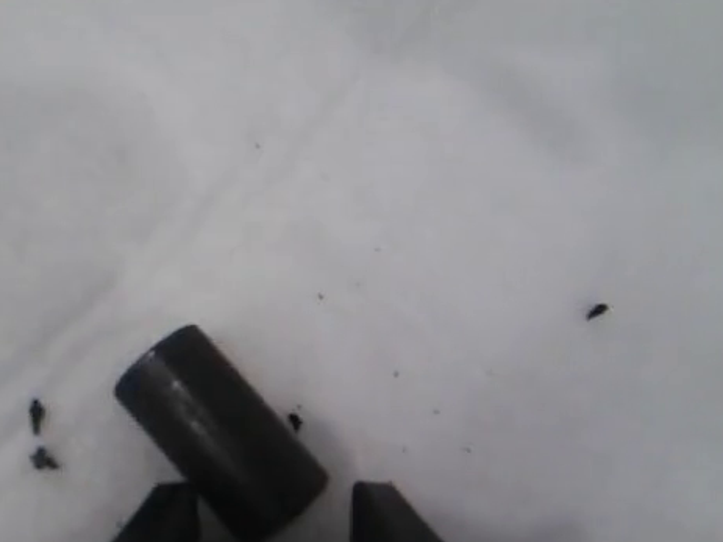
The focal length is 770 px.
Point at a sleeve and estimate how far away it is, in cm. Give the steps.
Position in the image: (220, 435)
Endpoints: (148, 352), (293, 520)
Size in the image = √((293 − 148)² + (520 − 352)²) = 222 px
Physical size ≈ 3.4 cm
Distance from the camera = focal length × physical size ÷ size in the image = 770 × 3.4 ÷ 222 = 11.8 cm
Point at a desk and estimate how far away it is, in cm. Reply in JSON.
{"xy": [483, 147], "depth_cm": 15.5}
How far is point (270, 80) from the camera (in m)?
0.150
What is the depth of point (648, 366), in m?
0.148
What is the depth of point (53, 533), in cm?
12.1
